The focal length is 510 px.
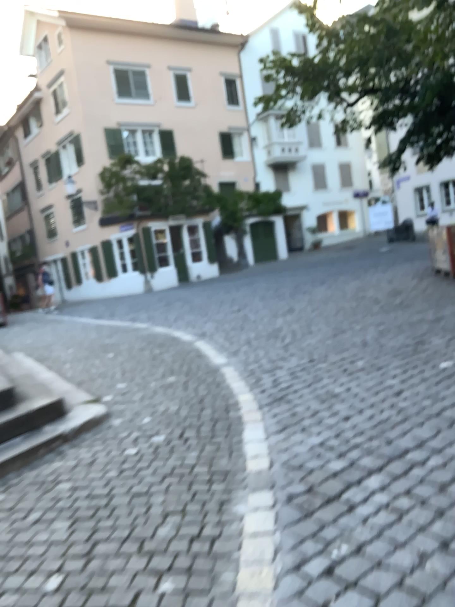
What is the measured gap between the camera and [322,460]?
2.92 meters

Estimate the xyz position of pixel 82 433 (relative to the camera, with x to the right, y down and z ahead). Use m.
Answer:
(-1.06, 1.02, 3.79)

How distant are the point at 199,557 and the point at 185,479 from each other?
756 mm

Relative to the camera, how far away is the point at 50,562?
2.23m

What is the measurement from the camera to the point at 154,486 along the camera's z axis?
2.85 meters

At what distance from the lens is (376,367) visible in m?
4.59

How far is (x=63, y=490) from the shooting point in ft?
9.51

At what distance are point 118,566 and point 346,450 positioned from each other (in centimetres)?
145

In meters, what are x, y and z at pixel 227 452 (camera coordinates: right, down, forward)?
(0.01, 0.98, 3.21)

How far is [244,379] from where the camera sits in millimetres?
4887

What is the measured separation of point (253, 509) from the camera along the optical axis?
2.48m

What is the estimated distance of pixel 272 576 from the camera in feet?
6.46

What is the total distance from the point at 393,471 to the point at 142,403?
2372 mm

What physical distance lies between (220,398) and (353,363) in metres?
1.37

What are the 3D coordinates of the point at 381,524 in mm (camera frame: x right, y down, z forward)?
(671, 982, 2211)

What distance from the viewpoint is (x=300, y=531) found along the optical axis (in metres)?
2.25

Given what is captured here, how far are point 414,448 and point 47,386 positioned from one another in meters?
3.08
